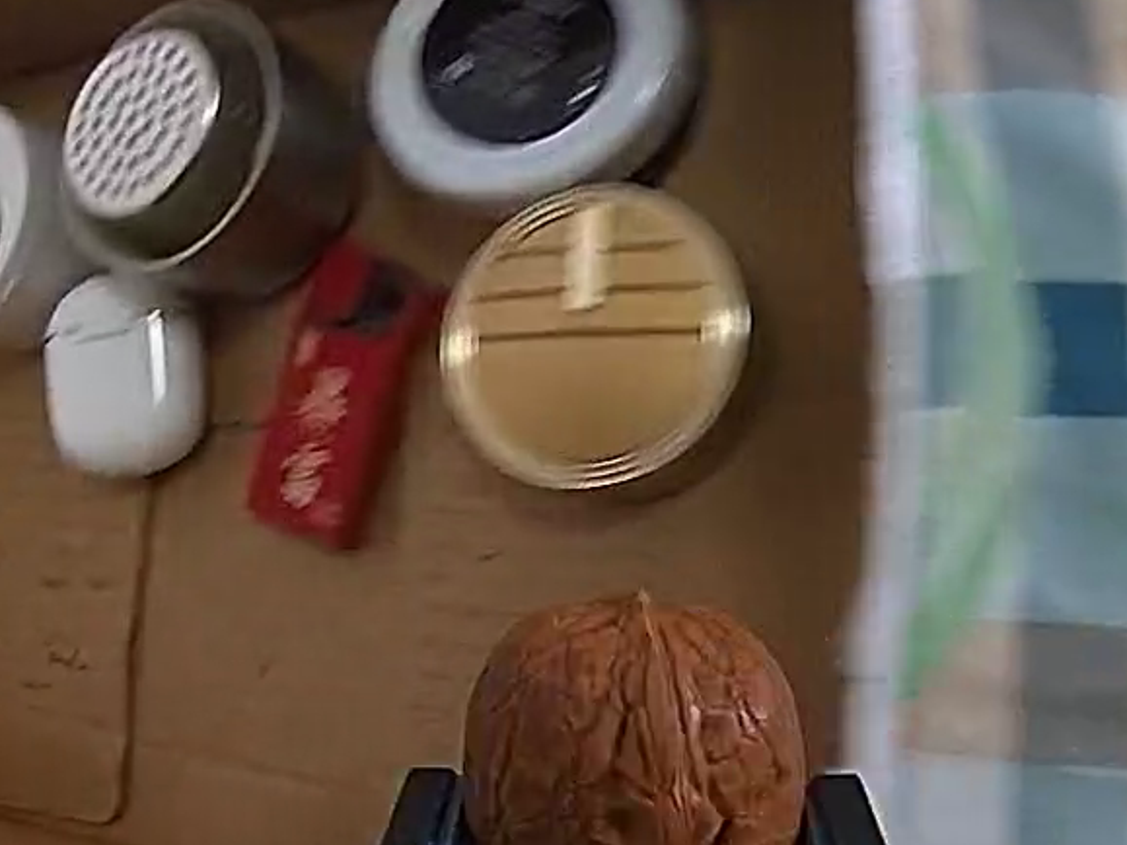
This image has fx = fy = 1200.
[request] Distance of the cardboard box located at (156, 719) relative to the red lighter box located at (329, 429) (centimetres)? Round it. Write numbers in words.
[reply] nine centimetres
[request] Please tell me how long the red lighter box located at (329, 429) is. I need it in centimetres. Round it. Write numbers in words.
[reply] seven centimetres
[request] I'd like the distance from the camera to the cardboard box located at (156, 719). I need it in centimetres. Round it. Write numbers in words.
[reply] twenty-nine centimetres
